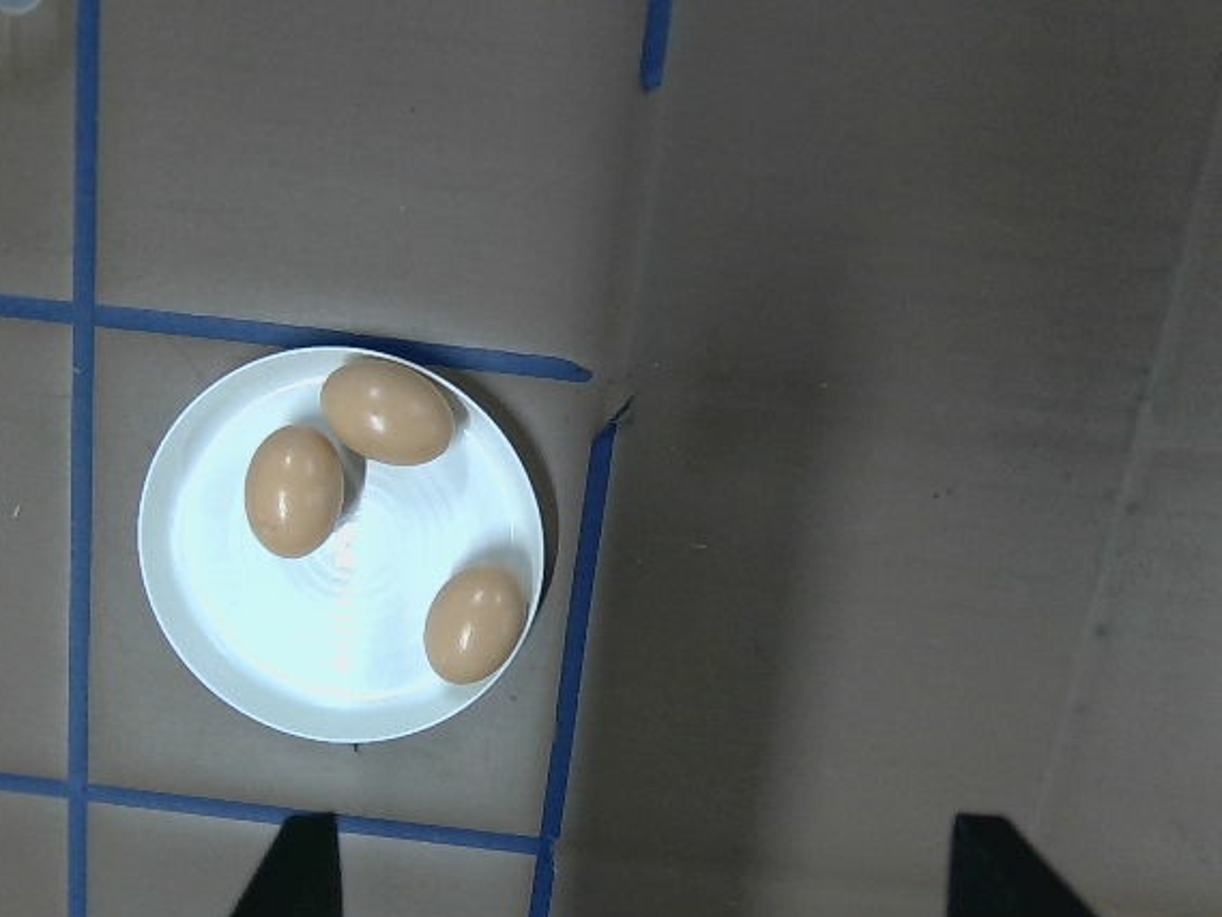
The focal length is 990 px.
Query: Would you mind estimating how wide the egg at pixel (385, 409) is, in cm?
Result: Something like 6.0 cm.
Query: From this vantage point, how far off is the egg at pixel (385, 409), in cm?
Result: It's 41.2 cm away.
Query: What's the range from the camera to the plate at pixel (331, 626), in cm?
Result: 47.1 cm from the camera.
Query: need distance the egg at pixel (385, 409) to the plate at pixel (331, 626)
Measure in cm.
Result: Looks like 11.8 cm.
